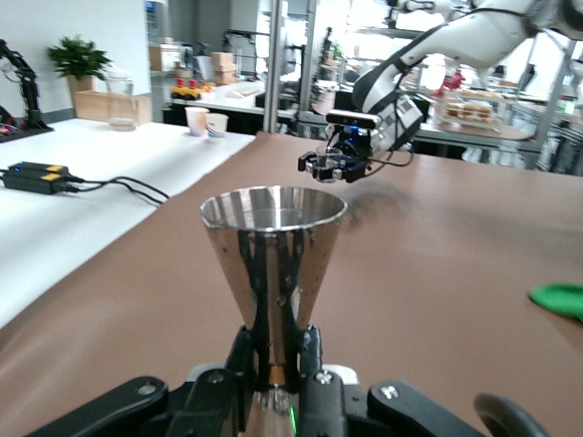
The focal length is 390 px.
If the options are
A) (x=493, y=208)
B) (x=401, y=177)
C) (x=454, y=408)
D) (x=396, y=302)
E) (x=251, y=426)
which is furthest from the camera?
(x=401, y=177)

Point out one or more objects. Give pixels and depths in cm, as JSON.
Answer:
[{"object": "silver cup", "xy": [273, 256], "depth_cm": 11.5}]

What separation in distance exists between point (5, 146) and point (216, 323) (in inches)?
36.96

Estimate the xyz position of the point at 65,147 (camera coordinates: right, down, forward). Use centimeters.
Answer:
(-62.2, -19.5, 108.1)

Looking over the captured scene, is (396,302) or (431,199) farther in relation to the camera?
(431,199)

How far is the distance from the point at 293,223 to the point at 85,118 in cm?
153.7

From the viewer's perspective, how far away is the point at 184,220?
711 mm

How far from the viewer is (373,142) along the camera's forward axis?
0.77 metres

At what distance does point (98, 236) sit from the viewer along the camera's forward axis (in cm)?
64.8

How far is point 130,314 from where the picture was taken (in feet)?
1.53

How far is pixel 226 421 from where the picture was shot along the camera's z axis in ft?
0.32

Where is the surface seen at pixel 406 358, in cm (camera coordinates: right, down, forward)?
(13.0, 15.8, 43.3)

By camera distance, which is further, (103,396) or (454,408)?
(454,408)

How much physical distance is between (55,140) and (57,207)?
53.0cm

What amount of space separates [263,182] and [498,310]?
57.9cm

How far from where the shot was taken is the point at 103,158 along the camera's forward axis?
102.7 cm

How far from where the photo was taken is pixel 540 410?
38.0cm

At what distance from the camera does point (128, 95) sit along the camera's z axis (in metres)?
1.31
